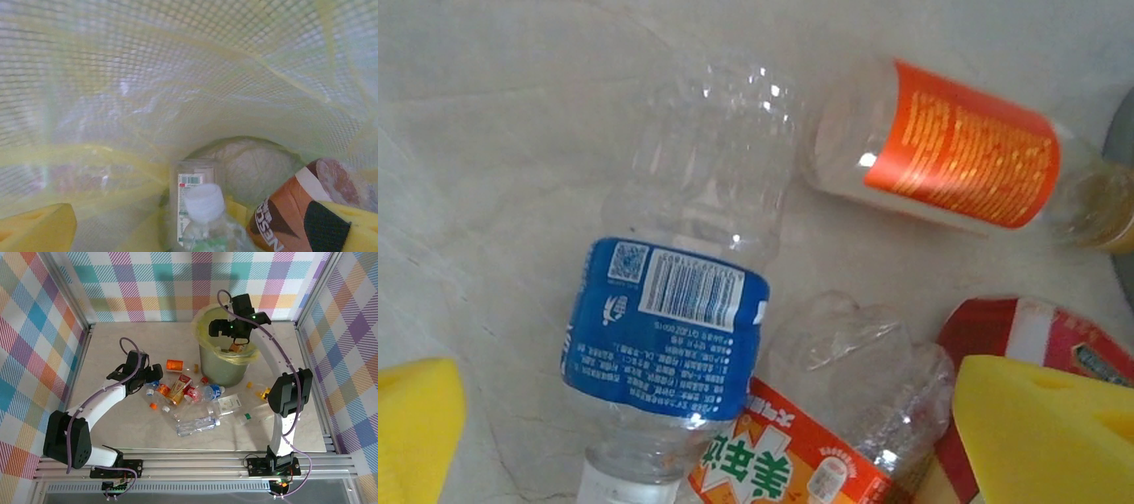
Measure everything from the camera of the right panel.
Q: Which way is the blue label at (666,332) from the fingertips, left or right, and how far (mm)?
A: left by 12mm
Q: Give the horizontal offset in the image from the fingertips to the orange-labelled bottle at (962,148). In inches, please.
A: right by 3.7in
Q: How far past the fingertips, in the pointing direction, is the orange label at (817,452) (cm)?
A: 3.8cm
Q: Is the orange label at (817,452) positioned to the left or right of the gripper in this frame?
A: right
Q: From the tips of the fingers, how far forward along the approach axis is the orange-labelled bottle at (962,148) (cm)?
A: 10.5cm
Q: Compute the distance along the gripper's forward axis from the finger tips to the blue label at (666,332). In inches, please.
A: 1.8in
